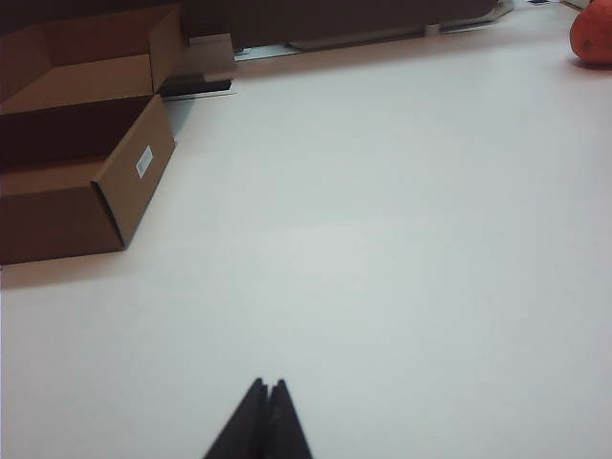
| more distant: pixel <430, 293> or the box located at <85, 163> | The box located at <85, 163>. |
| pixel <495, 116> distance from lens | 45.4 cm. |
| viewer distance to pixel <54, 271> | 33.4 cm. |
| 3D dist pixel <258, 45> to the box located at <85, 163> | 35.5 cm. |
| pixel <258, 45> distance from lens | 70.2 cm. |
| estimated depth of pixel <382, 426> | 20.8 cm. |
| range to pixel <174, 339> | 26.6 cm. |
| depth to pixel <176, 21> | 58.5 cm. |
